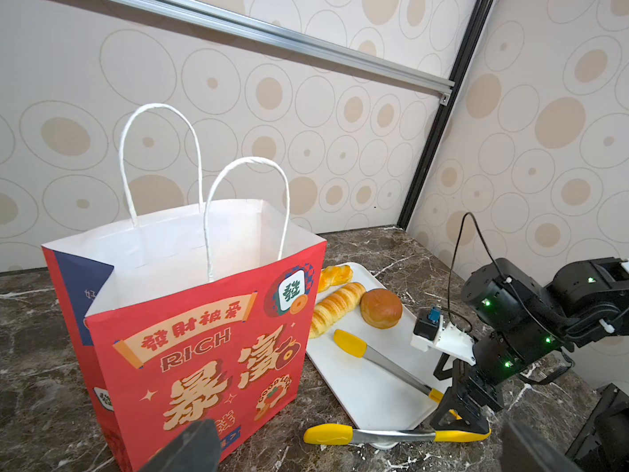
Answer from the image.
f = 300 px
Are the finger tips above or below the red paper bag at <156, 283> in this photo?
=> below
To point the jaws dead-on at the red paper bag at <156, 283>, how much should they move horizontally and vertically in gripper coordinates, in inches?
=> left 8.4 in, down 2.7 in
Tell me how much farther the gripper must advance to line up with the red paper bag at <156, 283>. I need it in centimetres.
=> 21.0 cm
